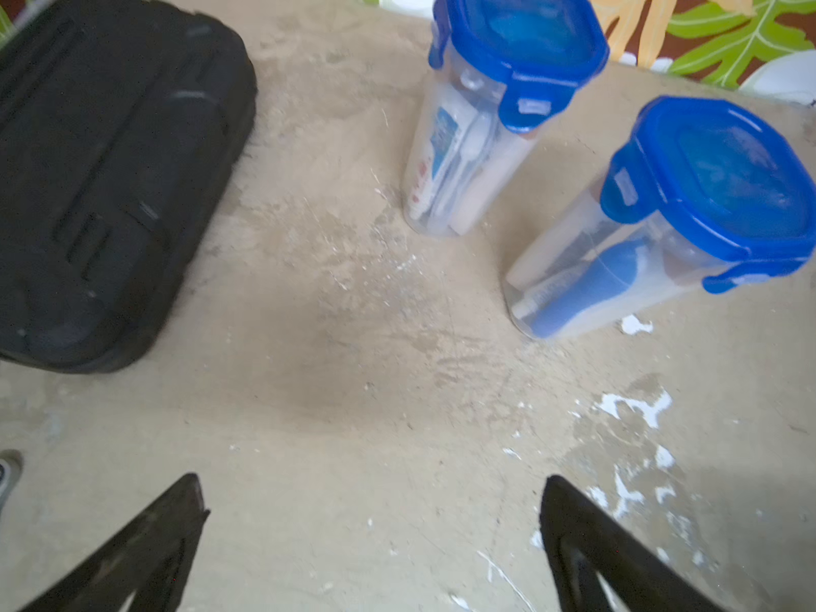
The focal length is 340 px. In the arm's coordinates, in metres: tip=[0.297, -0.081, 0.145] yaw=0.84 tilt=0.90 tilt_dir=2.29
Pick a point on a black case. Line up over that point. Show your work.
Black case: pixel (53, 196)
Spot straight below the gripper: (339, 480)
Offset right in the image ≈ -0.163 m
Offset up in the image ≈ 0.131 m
Image right, in the arm's axes = (cos(yaw), sin(yaw)) = (cos(0.84), sin(0.84)) = (0.667, 0.745)
Image up, in the arm's axes = (-sin(yaw), cos(yaw)) = (-0.745, 0.667)
Move = offset right × image right + offset up × image up = -0.163 × (0.667, 0.745) + 0.131 × (-0.745, 0.667) = (-0.206, -0.034) m
New position = tip + move = (0.297, -0.081) + (-0.206, -0.034) = (0.091, -0.115) m
Distance to move = √((-0.206)² + (-0.034)²) = 0.209 m
Lined up to begin with (within 0.02 m)? 0.209 ≥ 0.02, so no
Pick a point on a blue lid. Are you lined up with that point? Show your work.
Blue lid: pixel (535, 45)
Spot straight below the gripper: (339, 480)
Offset right in the image ≈ 0.075 m
Offset up in the image ≈ 0.174 m
Image right, in the arm's axes = (cos(yaw), sin(yaw)) = (cos(0.84), sin(0.84)) = (0.667, 0.745)
Image up, in the arm's axes = (-sin(yaw), cos(yaw)) = (-0.745, 0.667)
Move = offset right × image right + offset up × image up = 0.075 × (0.667, 0.745) + 0.174 × (-0.745, 0.667) = (-0.080, 0.172) m
New position = tip + move = (0.297, -0.081) + (-0.080, 0.172) = (0.217, 0.091) m
Distance to move = √((-0.080)² + 0.172²) = 0.190 m
Lined up (within 0.02 m)? 0.190 ≥ 0.02, so no
